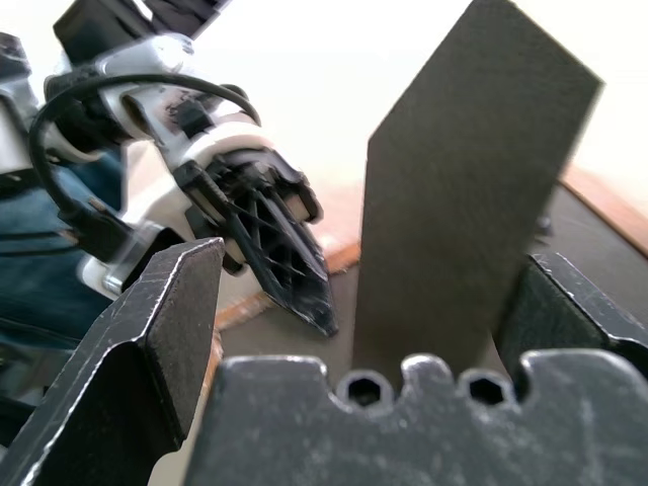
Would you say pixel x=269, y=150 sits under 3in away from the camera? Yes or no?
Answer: no
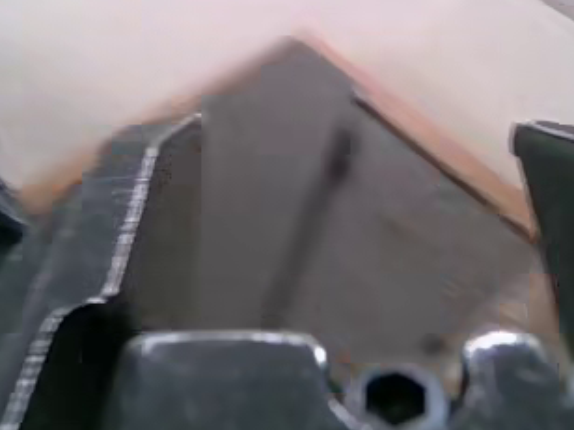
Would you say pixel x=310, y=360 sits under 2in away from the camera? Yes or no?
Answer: no
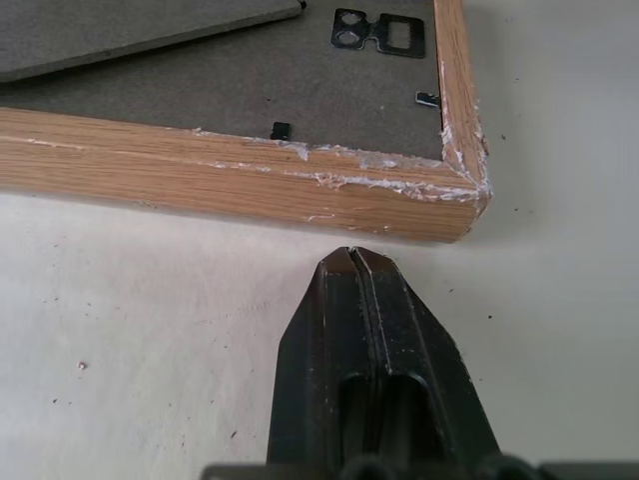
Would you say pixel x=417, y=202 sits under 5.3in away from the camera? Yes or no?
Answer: yes
